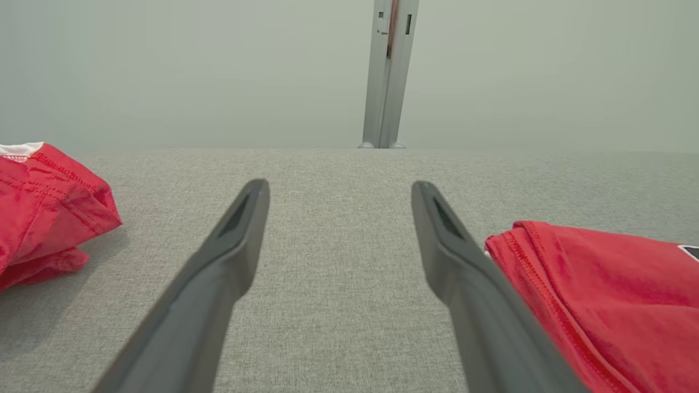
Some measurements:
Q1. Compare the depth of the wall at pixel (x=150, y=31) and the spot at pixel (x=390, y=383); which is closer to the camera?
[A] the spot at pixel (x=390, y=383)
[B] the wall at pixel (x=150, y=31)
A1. A

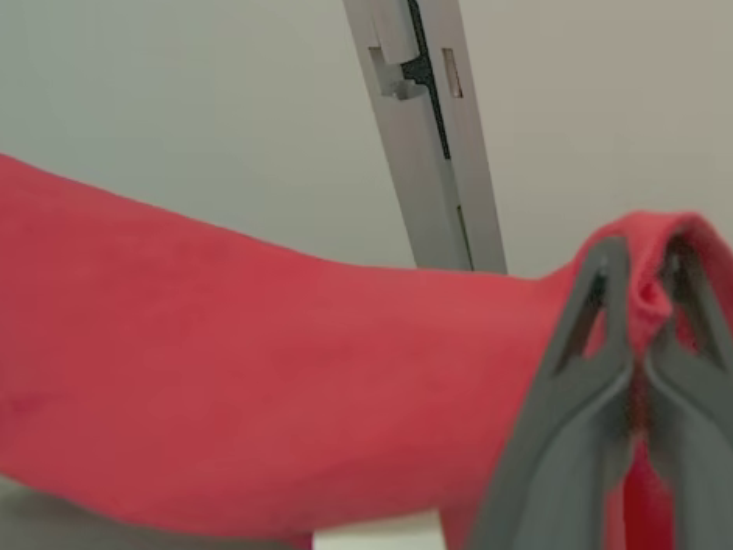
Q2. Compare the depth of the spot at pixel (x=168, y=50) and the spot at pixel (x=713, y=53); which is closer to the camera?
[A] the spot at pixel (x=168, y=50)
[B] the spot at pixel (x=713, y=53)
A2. B

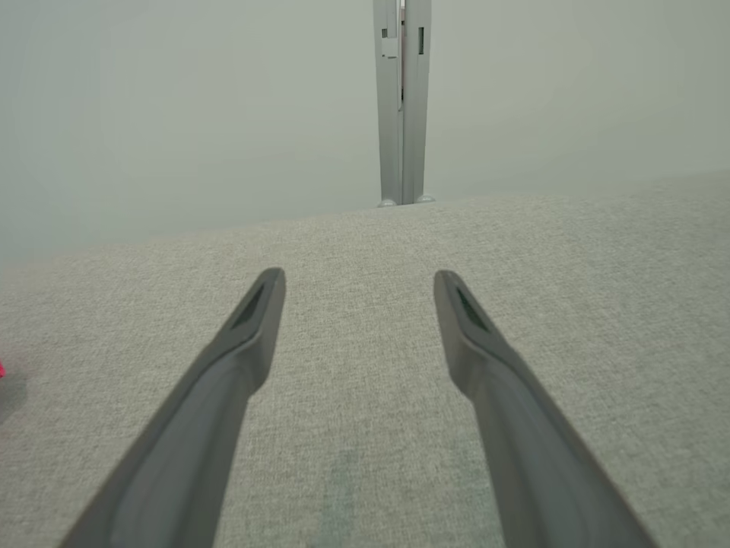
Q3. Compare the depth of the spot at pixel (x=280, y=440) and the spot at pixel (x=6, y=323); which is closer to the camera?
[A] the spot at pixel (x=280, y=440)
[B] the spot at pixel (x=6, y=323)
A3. A

